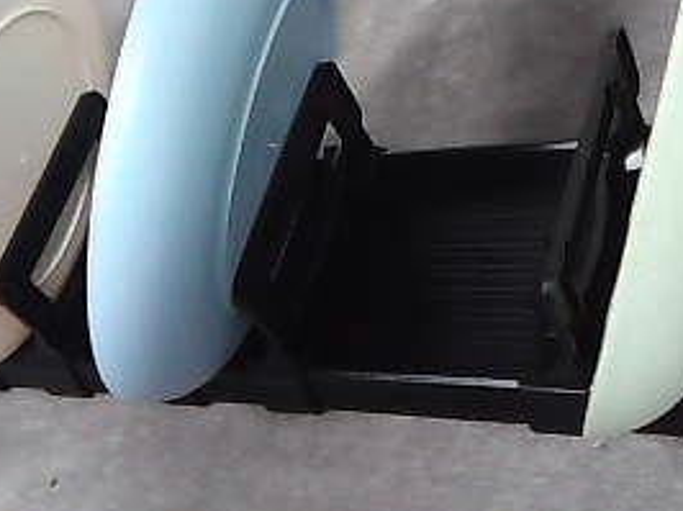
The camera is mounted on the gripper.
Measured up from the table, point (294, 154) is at 7.0 centimeters.
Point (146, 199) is 14.9 centimeters above the table.
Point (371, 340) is 0.0 centimeters above the table.
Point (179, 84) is 16.7 centimeters above the table.
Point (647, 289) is 13.2 centimeters above the table.
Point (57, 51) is 10.5 centimeters above the table.
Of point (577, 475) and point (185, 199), point (577, 475) is lower.
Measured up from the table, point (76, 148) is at 7.3 centimeters.
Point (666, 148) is 15.9 centimeters above the table.
